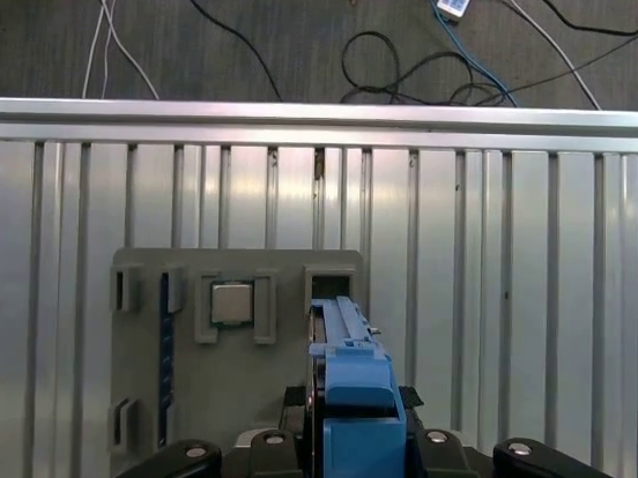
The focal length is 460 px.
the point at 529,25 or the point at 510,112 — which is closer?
the point at 510,112

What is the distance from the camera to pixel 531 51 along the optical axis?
123.7cm

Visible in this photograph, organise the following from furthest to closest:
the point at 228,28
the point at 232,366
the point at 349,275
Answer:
1. the point at 228,28
2. the point at 232,366
3. the point at 349,275

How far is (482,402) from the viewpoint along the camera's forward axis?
387mm

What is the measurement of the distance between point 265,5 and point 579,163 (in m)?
1.084

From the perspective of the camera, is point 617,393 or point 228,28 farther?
point 228,28

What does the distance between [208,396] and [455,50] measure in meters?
1.166

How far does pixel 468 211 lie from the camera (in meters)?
0.388

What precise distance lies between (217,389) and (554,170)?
0.338 m

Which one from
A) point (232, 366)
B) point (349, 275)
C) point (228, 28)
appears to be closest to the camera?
point (349, 275)

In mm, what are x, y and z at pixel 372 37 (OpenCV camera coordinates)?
(146, -547, 1232)

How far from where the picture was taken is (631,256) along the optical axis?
387 millimetres

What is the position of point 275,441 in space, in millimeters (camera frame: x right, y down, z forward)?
(-10, 49, 111)

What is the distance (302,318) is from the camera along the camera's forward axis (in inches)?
14.78

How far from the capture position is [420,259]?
38.7 centimetres

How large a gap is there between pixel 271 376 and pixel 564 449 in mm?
255

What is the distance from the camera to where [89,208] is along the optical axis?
387 mm

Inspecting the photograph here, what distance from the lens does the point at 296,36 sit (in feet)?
4.042

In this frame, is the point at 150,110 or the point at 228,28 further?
the point at 228,28

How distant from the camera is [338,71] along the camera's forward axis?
1.233 meters

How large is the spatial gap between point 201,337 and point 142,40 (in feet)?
3.715

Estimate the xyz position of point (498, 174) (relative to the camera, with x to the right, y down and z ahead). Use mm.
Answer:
(153, -55, 389)

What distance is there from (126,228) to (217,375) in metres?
0.146
